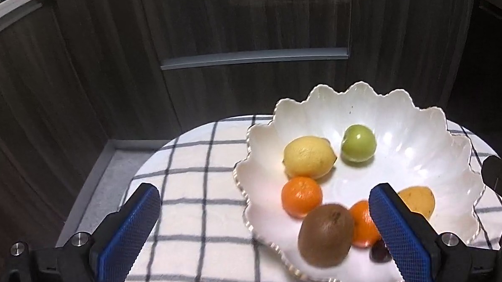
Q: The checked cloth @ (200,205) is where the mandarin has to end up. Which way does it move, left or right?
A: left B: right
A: A
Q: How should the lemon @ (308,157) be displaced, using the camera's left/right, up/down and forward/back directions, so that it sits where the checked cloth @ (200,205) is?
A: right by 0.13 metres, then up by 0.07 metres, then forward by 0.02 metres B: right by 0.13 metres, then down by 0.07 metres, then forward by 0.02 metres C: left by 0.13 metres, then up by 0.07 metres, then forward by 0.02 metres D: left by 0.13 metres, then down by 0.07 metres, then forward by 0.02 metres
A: D
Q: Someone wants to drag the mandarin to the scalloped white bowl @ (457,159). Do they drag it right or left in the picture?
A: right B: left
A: A
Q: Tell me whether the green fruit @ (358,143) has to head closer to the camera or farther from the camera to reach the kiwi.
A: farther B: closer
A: B
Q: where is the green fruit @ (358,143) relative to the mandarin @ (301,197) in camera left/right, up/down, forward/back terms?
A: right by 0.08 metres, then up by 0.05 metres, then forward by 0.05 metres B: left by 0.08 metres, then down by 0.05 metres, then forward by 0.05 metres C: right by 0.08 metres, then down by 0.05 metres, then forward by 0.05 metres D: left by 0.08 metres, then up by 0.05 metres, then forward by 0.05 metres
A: A
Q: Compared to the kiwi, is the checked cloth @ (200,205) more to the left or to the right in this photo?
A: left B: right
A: A
